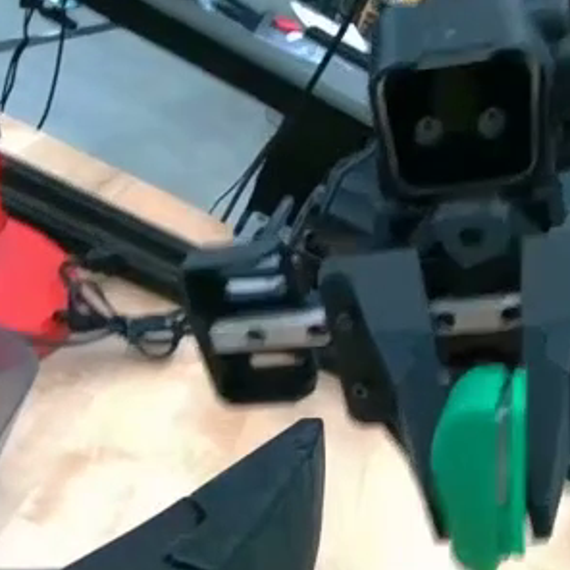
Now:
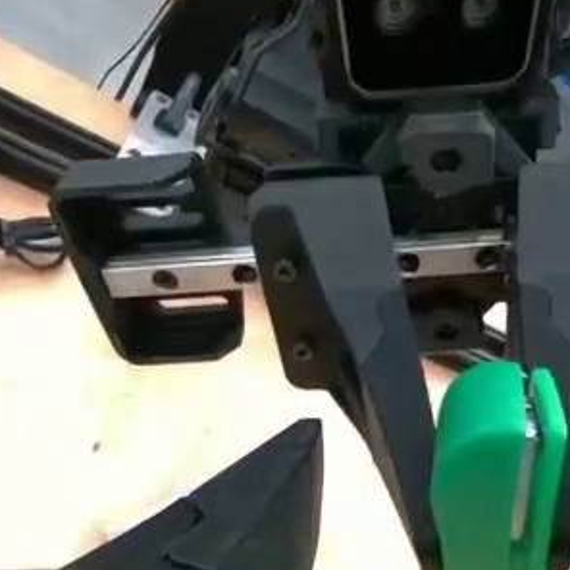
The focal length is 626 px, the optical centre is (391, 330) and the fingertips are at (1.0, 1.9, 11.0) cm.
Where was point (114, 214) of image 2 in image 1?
[223, 284]
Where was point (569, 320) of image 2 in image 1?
[559, 351]
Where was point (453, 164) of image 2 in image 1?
[476, 240]
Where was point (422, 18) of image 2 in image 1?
[448, 133]
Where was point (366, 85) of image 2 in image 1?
[411, 183]
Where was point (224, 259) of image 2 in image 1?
[301, 320]
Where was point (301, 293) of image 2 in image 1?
[356, 339]
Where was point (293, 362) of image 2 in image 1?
[354, 400]
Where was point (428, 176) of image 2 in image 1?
[456, 249]
